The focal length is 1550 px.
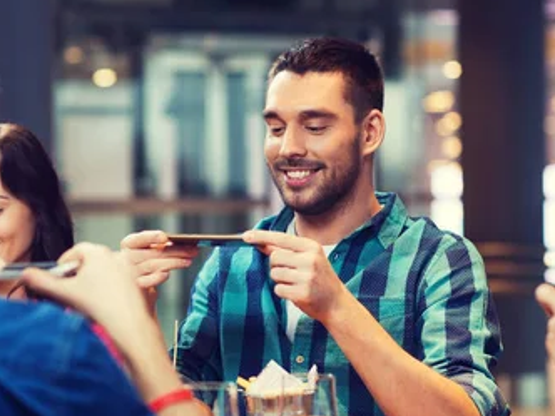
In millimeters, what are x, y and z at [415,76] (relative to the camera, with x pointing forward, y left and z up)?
(13179, -1170, 1120)

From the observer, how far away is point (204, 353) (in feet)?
10.7

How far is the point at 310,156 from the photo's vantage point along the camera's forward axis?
3183mm

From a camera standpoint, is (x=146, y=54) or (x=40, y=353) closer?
(x=40, y=353)

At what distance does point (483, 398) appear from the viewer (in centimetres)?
293

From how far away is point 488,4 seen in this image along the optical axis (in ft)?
33.1

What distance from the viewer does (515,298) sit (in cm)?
1024

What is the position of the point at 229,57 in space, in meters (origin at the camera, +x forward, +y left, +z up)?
(12.34, 0.38, 1.19)

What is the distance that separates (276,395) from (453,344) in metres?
0.57

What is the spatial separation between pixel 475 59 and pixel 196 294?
705cm

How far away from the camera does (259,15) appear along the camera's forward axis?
12384mm

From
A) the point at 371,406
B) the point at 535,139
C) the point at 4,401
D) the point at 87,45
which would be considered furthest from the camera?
the point at 87,45

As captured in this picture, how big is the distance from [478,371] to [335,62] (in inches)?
28.9

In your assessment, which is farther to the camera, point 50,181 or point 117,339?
point 50,181

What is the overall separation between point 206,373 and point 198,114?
364 inches

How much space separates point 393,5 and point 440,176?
33.4ft

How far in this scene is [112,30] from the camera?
39.9 feet

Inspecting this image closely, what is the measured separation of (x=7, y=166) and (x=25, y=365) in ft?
4.71

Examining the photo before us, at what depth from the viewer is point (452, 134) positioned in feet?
72.6

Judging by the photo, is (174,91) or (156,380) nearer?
(156,380)

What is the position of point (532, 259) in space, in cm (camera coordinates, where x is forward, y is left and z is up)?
(1022, -168, -34)

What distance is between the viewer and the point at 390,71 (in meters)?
12.8

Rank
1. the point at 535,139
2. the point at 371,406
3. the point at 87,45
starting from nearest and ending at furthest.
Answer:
the point at 371,406, the point at 535,139, the point at 87,45
